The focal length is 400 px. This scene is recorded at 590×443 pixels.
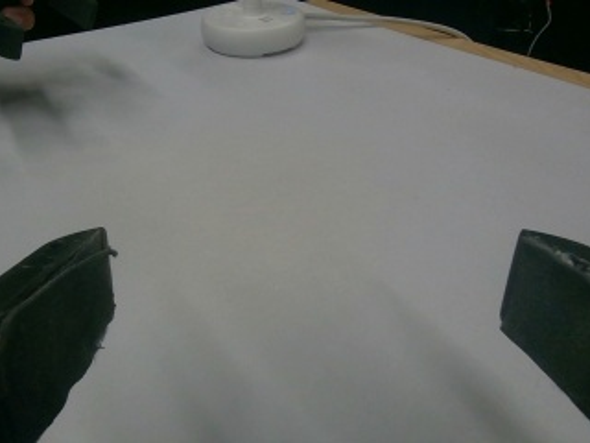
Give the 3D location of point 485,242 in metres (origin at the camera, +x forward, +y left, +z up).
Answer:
(0.226, -0.103, -0.012)

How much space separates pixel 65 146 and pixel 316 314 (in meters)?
0.237

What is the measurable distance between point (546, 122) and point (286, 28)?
0.256m

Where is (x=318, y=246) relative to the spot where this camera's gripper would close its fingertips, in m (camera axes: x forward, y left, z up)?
(0.108, -0.012, -0.007)

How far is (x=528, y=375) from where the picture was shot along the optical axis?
6.66 inches

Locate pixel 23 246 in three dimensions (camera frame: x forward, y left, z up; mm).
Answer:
(217, 155, -14)

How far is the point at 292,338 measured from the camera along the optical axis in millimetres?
179

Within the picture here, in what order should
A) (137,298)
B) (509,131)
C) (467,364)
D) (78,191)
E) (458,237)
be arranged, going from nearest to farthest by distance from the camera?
(467,364)
(137,298)
(458,237)
(78,191)
(509,131)

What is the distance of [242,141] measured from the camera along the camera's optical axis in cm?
30.0

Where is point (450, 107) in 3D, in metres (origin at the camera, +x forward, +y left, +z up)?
(0.340, -0.128, 0.094)

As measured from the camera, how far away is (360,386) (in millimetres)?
164

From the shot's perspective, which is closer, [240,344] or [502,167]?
[240,344]

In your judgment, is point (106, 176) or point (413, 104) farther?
point (413, 104)

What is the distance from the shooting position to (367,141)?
0.988 feet

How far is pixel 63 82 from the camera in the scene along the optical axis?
38.0cm

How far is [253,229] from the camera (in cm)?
23.0

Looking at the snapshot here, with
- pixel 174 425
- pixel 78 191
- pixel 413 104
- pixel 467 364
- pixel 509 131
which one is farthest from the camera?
pixel 413 104

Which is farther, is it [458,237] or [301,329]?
[458,237]

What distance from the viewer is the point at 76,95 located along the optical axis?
1.179 ft

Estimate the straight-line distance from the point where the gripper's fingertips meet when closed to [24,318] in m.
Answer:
0.069

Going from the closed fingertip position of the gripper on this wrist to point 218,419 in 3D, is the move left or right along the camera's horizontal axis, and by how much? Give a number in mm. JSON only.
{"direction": "left", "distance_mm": 30}

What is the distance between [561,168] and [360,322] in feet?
0.626

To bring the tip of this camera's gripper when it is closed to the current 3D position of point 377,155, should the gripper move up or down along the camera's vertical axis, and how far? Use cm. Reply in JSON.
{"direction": "up", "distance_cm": 5.3}

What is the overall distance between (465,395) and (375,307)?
5.1 cm

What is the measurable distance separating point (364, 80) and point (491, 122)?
120mm

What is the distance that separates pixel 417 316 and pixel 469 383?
3.4 centimetres

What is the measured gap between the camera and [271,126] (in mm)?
317
